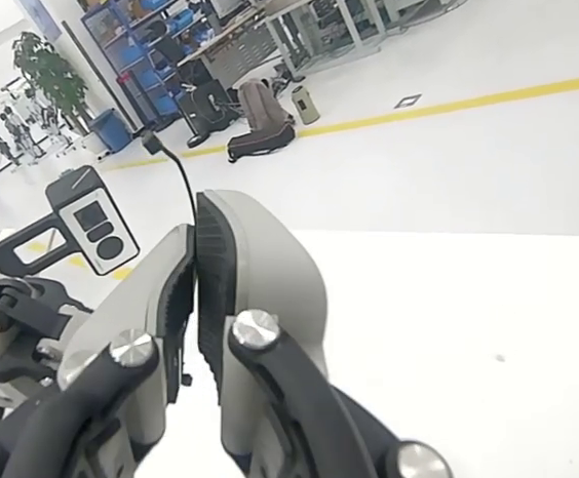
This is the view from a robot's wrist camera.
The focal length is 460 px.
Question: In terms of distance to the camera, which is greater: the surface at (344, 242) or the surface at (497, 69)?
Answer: the surface at (497, 69)

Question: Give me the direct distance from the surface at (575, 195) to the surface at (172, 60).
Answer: 386 cm

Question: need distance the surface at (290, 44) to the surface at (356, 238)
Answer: 402 cm

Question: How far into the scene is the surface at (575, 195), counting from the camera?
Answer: 170 cm

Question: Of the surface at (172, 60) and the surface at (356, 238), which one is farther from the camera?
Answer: the surface at (172, 60)

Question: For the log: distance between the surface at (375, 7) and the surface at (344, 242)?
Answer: 363 cm

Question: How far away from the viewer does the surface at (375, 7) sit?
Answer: 381 cm

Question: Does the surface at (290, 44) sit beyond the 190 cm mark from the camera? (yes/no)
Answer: yes

